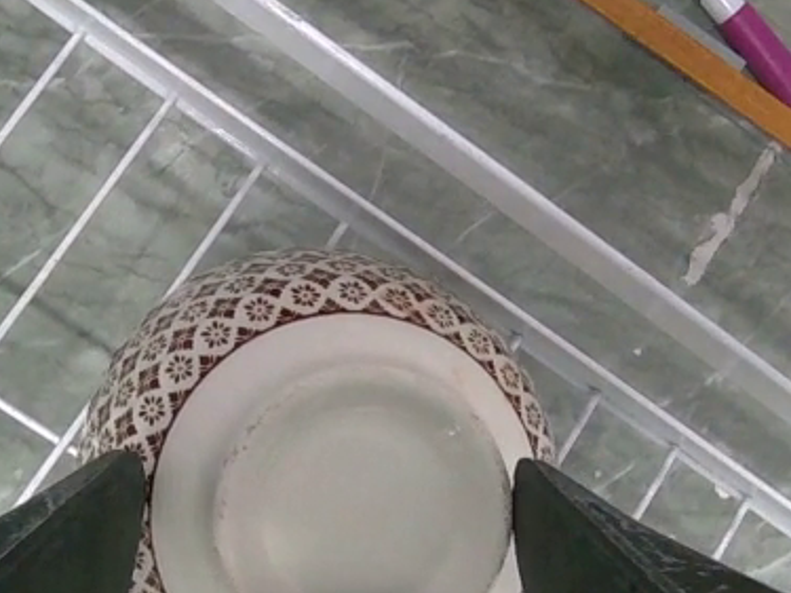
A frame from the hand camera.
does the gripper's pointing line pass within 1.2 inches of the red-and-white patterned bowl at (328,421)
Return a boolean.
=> true
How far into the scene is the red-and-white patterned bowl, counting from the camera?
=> 5.6 inches
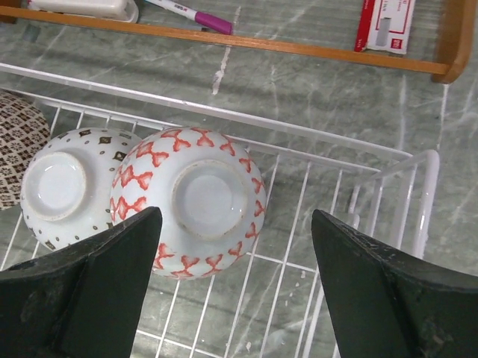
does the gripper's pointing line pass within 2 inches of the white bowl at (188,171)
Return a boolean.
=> true
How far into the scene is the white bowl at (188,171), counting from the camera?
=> 6.7 inches
